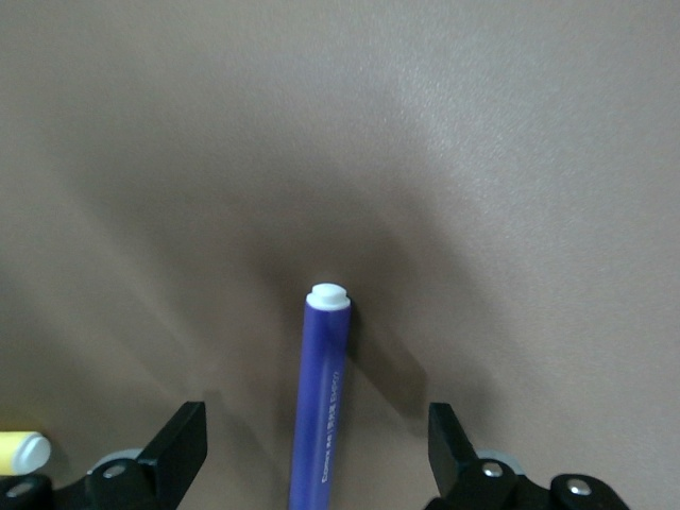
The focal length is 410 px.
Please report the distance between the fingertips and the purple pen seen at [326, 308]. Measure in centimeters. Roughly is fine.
5
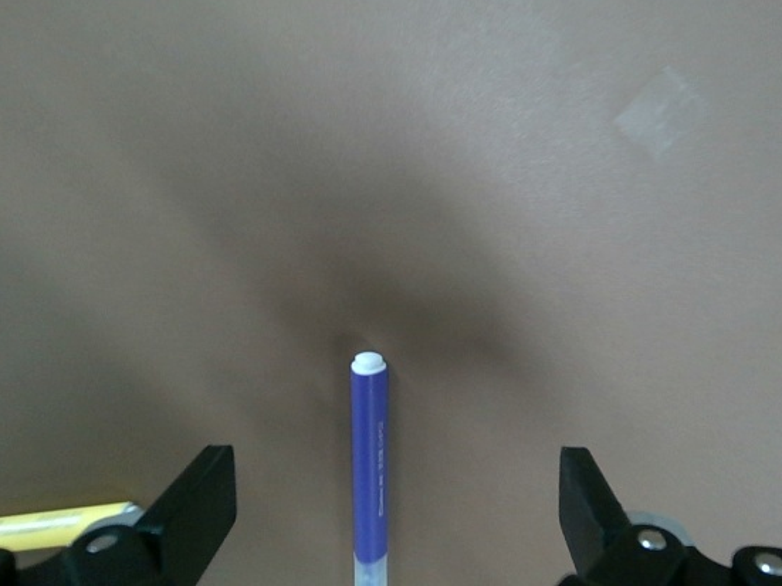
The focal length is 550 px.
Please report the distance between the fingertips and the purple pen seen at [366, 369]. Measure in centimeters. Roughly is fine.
8
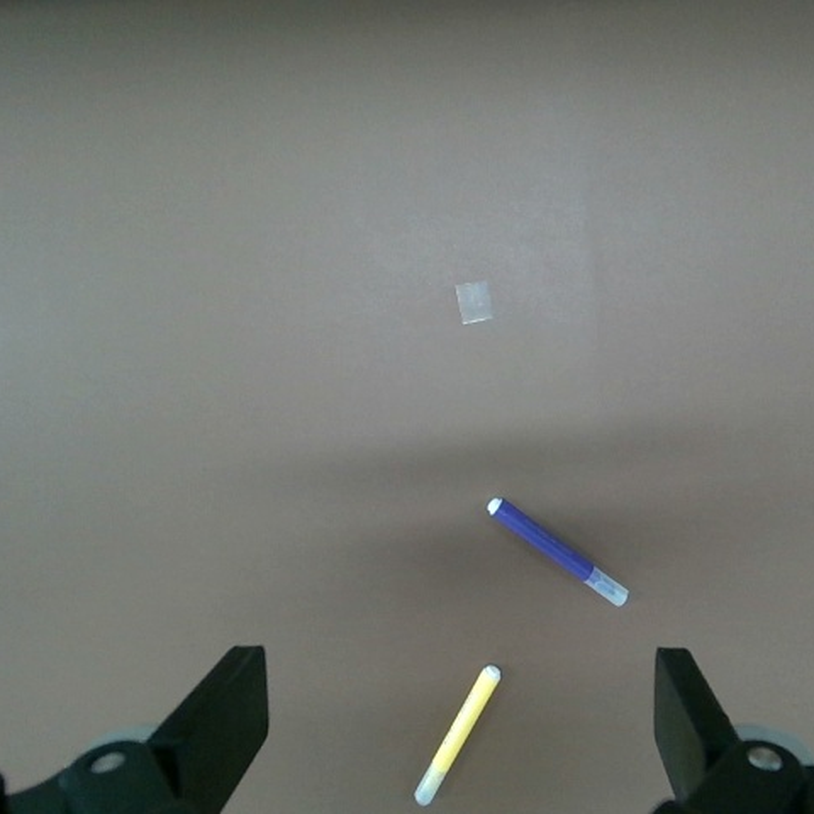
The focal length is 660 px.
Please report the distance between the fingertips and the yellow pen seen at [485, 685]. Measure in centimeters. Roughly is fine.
40
